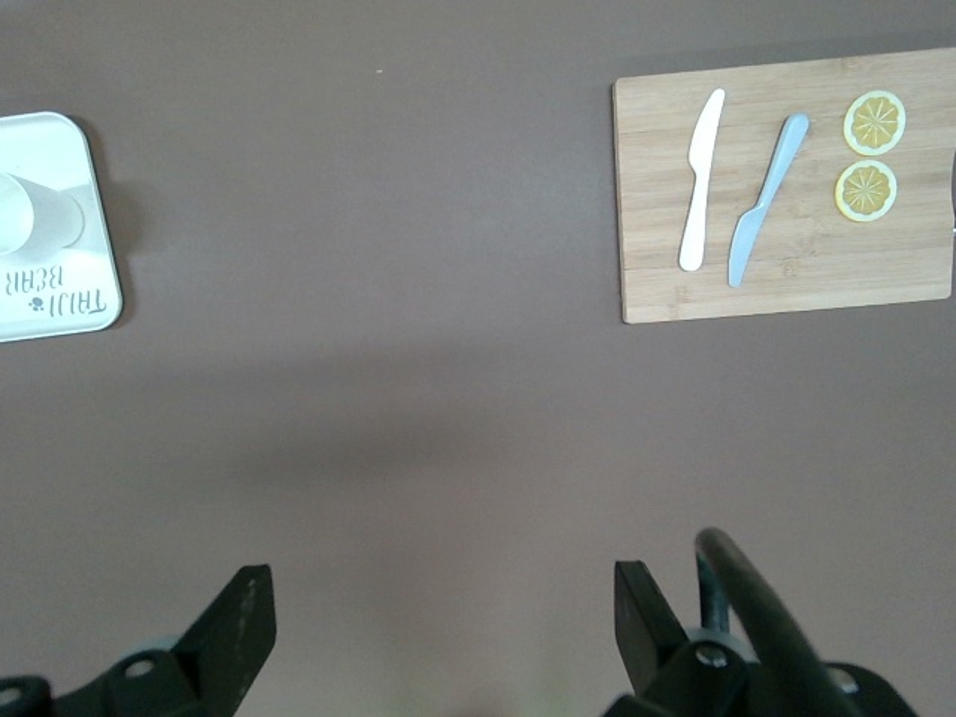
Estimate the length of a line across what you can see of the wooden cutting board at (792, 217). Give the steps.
Physical size ≈ 23.8 cm
Endpoints: (780, 64), (800, 309)
Apparent size = √((800 − 780)² + (309 − 64)²) = 246 px
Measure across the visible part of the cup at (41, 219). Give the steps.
Physical size ≈ 6.5 cm
Endpoints: (41, 185), (41, 253)
Apparent size = 253 − 185 = 68 px
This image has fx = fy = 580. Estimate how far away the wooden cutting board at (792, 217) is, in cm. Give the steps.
Depth = focal length × physical size ÷ apparent size = 580 × 23.8 ÷ 246 = 56.1 cm
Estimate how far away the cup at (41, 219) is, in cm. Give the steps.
Depth = focal length × physical size ÷ apparent size = 580 × 6.5 ÷ 68 = 55.4 cm
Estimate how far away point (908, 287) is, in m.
0.580
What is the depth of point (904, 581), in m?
0.637
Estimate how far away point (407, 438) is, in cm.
62.5
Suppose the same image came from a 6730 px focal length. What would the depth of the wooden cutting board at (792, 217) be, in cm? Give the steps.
Depth = focal length × physical size ÷ apparent size = 6730 × 23.8 ÷ 246 = 651.1 cm
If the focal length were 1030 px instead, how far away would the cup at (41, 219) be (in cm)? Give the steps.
Depth = focal length × physical size ÷ apparent size = 1030 × 6.5 ÷ 68 = 98.5 cm
